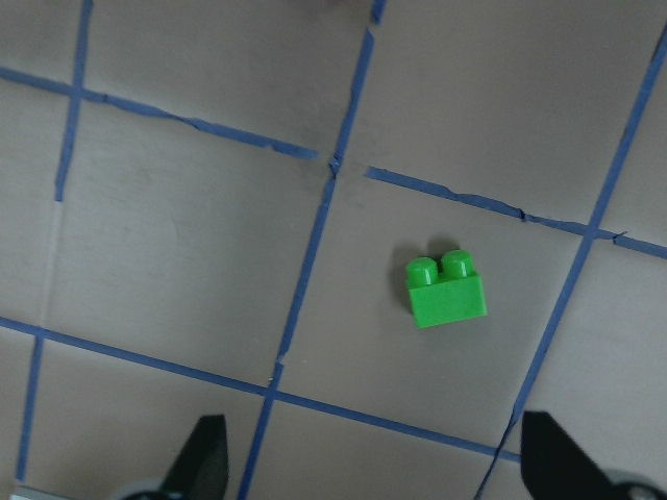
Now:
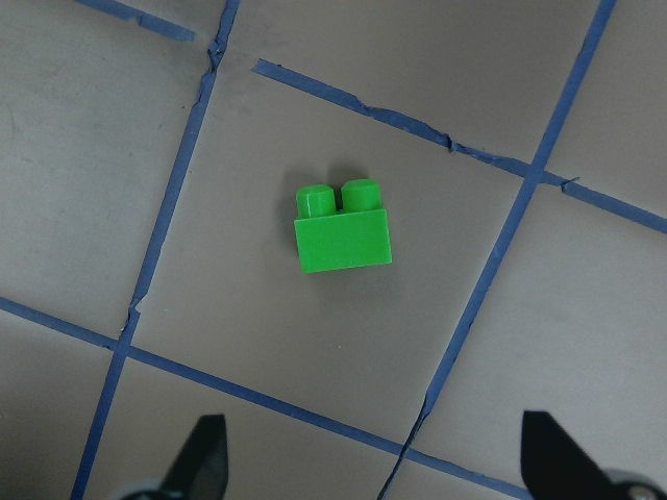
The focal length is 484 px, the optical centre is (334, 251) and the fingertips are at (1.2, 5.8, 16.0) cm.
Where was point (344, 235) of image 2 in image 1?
[448, 298]
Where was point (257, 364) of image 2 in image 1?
[378, 396]
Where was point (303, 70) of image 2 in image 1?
[404, 171]
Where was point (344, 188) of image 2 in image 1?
[444, 260]
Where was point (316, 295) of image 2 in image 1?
[426, 342]
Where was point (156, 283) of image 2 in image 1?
[295, 342]
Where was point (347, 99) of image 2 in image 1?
[439, 190]
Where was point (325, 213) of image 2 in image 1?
[432, 281]
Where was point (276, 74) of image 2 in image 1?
[383, 176]
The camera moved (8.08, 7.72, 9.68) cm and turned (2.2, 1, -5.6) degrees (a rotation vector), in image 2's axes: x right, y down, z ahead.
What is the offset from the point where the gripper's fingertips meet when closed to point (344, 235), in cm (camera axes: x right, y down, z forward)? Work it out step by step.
Match in image 1: (448, 298)
Lens distortion: small
Without the rotation = (448, 298) rotated by (-2.2, -1, 5.6) degrees = (434, 327)
Disparity in y = 327 - 235 = 92 px
Pixels from centre = 327 - 251 = 76 px
Depth = (focal length × move down - pixels from centre × move ahead) / disparity = (484 × 7.72 - 76 × 9.68) / 92 = (3736.48 - 735.68) / 92 = 3000.8 / 92 = 32.6 cm
Right of the camera = (x - centre x) × depth / focal length = (344 - 334) × 32.6 / 484 = 0.7 cm
Down from the camera = (y - centre y) × depth / focal length = (235 - 251) × 32.6 / 484 = -1.1 cm
Offset = (right, down, depth) - fingertips = (0.7, -1.1, 32.6) - (1.2, 5.8, 16.0) = (-0.5, -6.9, 16.6) cm
Between the fingers? no
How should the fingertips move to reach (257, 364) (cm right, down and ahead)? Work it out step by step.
Match in image 1: (378, 396)
Lens distortion: small
Without the rotation = (378, 396) rotated by (-2.2, -1, 5.6) degrees = (355, 420)
Disparity in x = 355 - 257 = 98 px
Pixels from centre = 355 - 334 = 21 px
Depth = (focal length × move right - pixels from centre × move ahead) / disparity = (484 × 8.08 - 21 × 9.68) / 98 = (3910.72 - 203.28) / 98 = 3707.44 / 98 = 37.8 cm
Right of the camera = (x - centre x) × depth / focal length = (257 - 334) × 37.8 / 484 = -6.0 cm
Down from the camera = (y - centre y) × depth / focal length = (364 - 251) × 37.8 / 484 = 8.8 cm
Offset = (right, down, depth) - fingertips = (-6.0, 8.8, 37.8) - (1.2, 5.8, 16.0) = (-7.2, 3.0, 21.8) cm
Between the fingers? no
